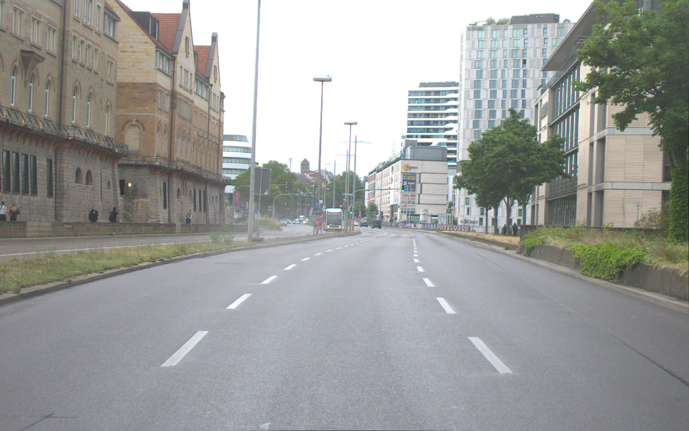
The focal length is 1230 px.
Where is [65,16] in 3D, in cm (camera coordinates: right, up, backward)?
(-1716, 1198, -7624)

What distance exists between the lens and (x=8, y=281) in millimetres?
19058

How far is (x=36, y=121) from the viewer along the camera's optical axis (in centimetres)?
7154

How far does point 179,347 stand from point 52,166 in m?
63.9

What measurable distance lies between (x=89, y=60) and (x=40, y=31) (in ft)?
27.3

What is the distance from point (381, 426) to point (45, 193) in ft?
219

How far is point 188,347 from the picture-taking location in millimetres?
12610

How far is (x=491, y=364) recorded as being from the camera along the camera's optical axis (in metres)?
11.5

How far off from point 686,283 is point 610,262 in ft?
18.9

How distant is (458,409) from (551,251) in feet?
90.6

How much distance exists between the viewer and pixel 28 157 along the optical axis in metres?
70.1

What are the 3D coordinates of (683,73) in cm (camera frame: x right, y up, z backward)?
(983, 394, -3540)

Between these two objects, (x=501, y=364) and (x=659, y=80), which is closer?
(x=501, y=364)

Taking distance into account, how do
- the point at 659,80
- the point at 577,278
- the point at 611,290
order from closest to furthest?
the point at 611,290 < the point at 577,278 < the point at 659,80

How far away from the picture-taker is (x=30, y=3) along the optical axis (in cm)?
6952

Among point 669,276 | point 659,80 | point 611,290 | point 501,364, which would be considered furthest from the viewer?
point 659,80

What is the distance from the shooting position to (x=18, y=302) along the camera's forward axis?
16.9 meters

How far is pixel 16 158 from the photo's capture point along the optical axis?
222ft

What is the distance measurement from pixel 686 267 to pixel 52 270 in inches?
443

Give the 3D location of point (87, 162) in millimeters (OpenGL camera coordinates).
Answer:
(-16516, 3100, -79789)

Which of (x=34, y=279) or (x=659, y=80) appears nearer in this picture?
(x=34, y=279)

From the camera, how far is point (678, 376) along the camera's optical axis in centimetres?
1098

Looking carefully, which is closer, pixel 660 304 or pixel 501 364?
pixel 501 364
